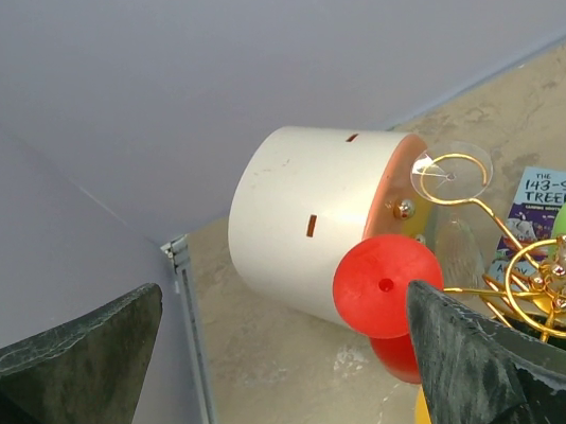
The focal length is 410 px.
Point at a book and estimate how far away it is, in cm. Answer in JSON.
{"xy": [544, 191], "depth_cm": 57.9}
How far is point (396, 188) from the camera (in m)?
0.41
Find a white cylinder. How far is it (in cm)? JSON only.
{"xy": [319, 190], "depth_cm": 41.7}
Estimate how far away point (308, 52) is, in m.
0.63
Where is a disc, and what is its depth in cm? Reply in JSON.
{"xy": [374, 275], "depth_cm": 28.9}
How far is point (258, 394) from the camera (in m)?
0.59
